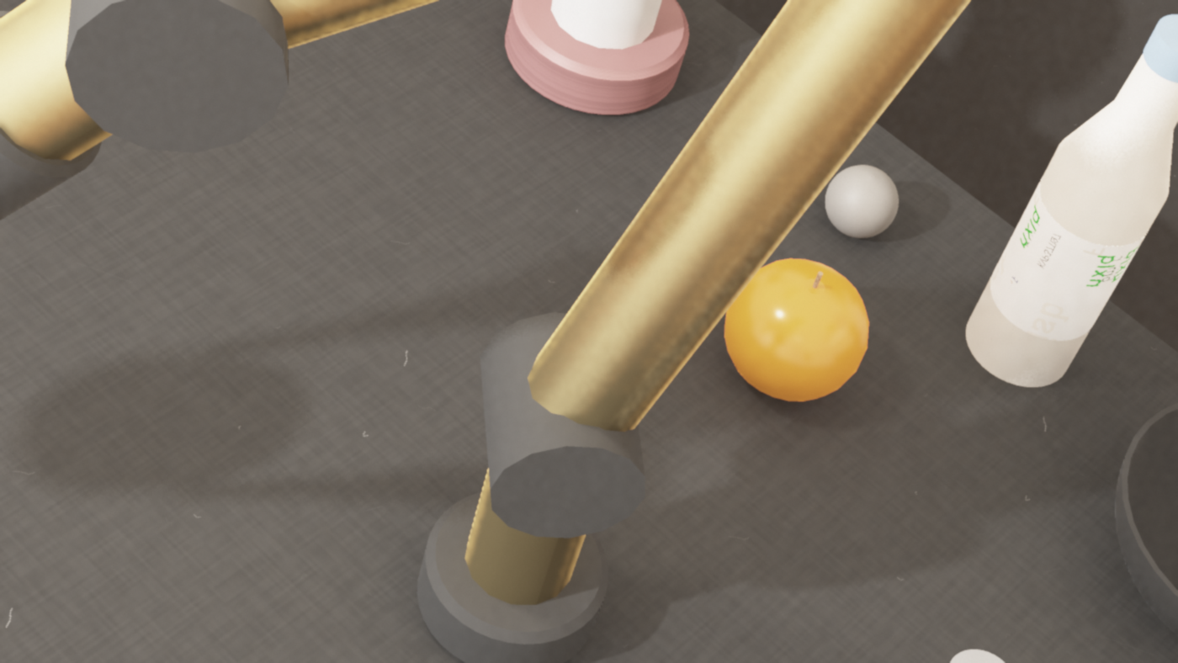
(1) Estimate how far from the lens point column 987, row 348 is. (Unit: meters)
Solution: 1.158
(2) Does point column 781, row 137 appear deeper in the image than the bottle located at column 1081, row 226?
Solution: no
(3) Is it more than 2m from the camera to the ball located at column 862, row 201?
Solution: no
